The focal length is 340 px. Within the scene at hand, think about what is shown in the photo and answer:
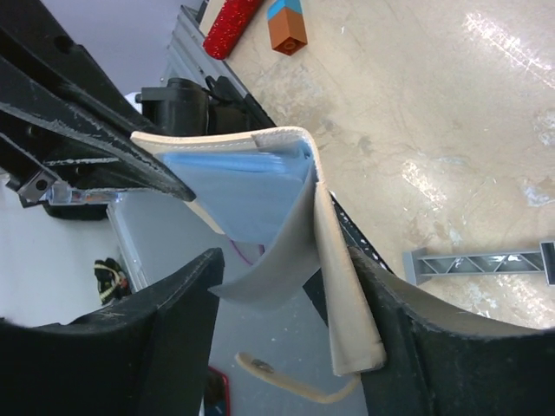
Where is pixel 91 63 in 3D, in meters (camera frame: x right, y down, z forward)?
(-0.085, -0.066, 0.149)

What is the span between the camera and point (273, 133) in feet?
0.413

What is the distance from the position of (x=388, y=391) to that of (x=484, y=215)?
0.253 meters

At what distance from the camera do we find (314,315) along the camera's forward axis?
0.422 meters

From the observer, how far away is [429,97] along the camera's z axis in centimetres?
31.5

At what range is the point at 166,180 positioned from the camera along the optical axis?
15.5 centimetres

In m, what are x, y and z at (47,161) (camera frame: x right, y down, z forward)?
(-0.118, -0.026, 0.168)

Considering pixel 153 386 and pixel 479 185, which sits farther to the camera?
pixel 479 185

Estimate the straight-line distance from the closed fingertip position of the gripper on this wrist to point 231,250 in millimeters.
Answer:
398

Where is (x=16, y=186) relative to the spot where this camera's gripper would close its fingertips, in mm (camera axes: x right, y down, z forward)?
(-139, -32, 27)

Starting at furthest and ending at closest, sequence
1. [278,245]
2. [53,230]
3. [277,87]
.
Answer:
[53,230] → [277,87] → [278,245]

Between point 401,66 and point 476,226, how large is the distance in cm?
16.8

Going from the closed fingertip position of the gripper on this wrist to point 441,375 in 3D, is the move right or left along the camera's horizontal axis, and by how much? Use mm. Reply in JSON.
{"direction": "right", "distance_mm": 28}

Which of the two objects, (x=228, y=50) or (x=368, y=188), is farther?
(x=228, y=50)

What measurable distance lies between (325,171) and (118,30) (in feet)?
1.512

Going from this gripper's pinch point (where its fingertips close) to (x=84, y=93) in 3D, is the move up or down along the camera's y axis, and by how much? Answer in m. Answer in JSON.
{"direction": "up", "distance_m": 0.069}

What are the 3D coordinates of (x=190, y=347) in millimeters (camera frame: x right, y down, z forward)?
(-28, 39, 100)

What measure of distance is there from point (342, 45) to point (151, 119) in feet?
0.767

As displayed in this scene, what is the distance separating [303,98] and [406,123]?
144 millimetres

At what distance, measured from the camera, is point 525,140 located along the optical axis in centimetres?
26.4

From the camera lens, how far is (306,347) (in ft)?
1.426

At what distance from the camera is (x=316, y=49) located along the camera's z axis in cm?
40.5

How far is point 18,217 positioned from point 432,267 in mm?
2942

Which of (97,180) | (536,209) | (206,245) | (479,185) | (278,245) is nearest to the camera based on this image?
(278,245)

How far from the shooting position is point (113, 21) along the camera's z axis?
0.564m

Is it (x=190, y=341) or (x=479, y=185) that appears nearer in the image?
(x=190, y=341)

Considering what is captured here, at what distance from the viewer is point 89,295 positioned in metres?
2.358
